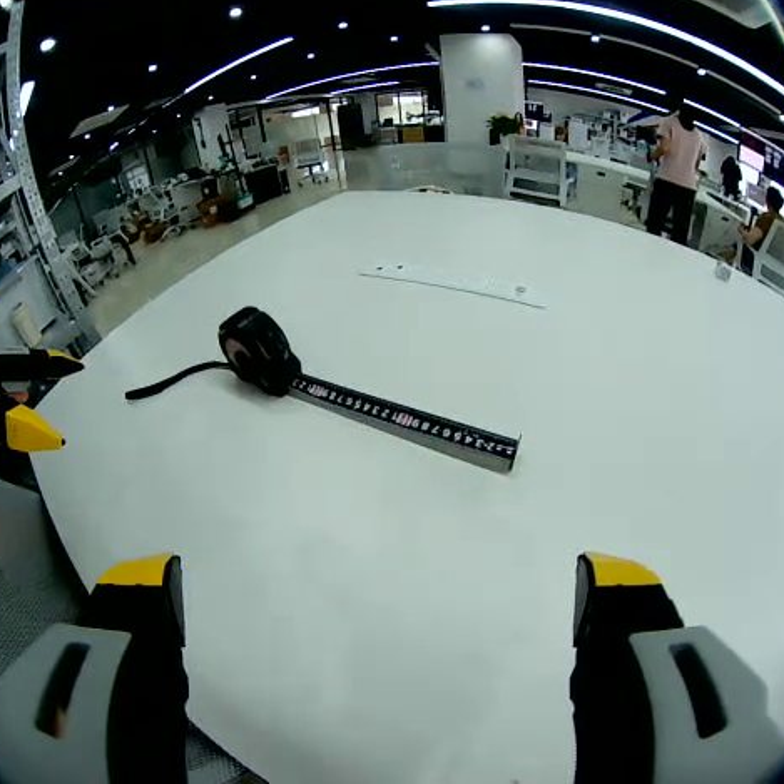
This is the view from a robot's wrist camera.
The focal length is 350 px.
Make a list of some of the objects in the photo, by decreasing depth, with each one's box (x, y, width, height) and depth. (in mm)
white office chair: [294, 137, 35, 50]; 4862 mm
green potted plant: [486, 114, 37, 31]; 2813 mm
white office chair: [505, 135, 65, 71]; 2234 mm
white ruler: [359, 262, 188, 47]; 466 mm
black tape measure: [125, 306, 395, 165]; 328 mm

